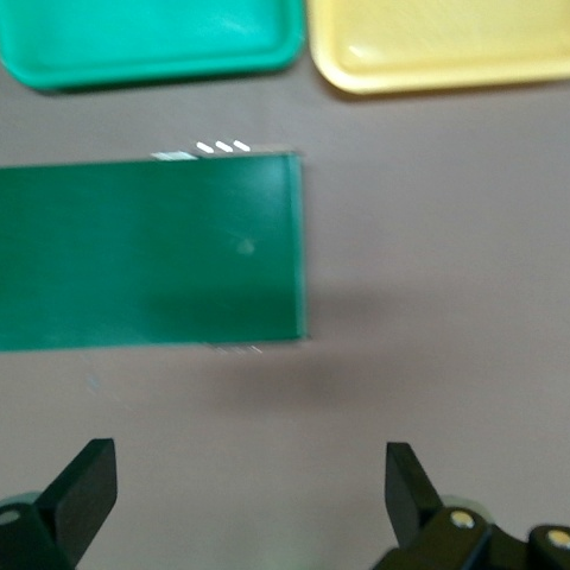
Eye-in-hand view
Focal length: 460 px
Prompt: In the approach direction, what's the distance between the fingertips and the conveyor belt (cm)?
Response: 21.1cm

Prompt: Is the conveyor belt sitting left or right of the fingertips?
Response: left

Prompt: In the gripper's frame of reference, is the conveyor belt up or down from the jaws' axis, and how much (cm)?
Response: up: 6.1cm

